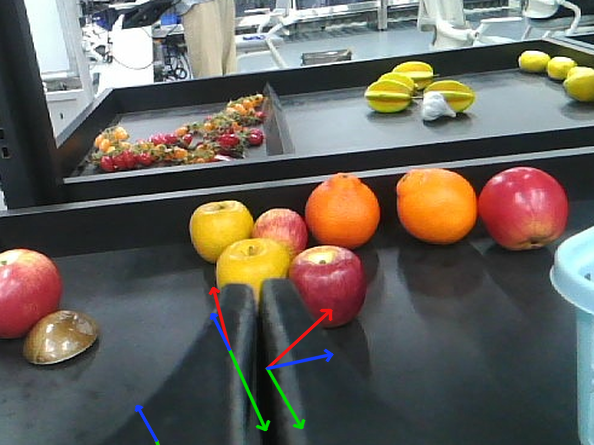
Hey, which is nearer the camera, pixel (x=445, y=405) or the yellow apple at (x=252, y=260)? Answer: pixel (x=445, y=405)
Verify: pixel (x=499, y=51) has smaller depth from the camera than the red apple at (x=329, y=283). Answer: no
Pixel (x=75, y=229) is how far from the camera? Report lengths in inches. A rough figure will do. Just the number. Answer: 32
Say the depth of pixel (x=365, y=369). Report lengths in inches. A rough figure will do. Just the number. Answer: 22
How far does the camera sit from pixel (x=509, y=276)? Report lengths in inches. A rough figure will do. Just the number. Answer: 27
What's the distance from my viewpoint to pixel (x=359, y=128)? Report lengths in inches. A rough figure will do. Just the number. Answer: 49
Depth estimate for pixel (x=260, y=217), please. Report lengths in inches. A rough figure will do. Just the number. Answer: 30
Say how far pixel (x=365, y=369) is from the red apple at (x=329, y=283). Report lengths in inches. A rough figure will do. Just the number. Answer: 3
